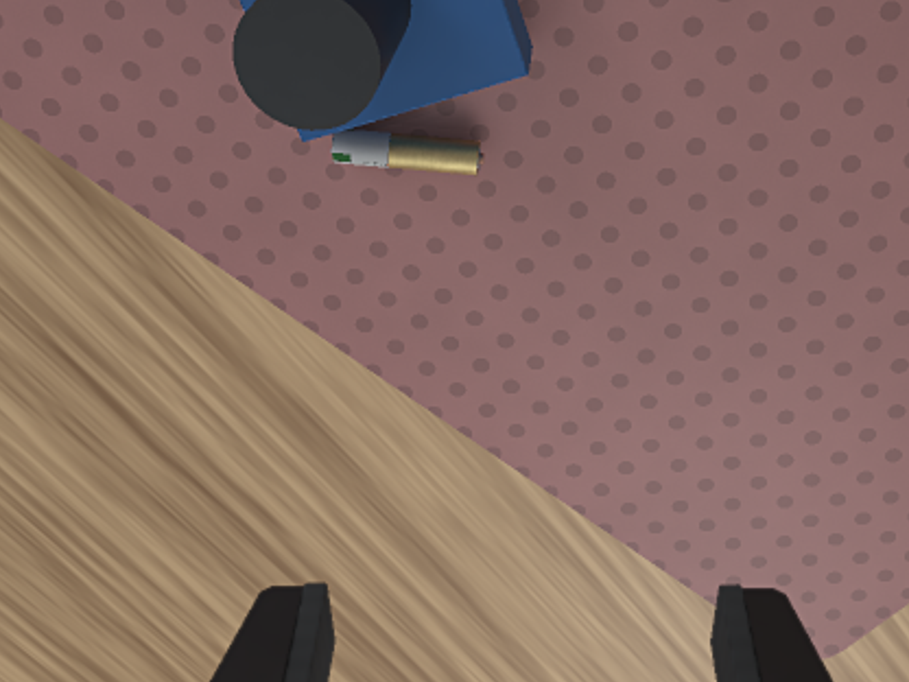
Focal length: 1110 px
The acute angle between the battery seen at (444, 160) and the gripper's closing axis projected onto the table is 4 degrees.
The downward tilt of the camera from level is 57 degrees.
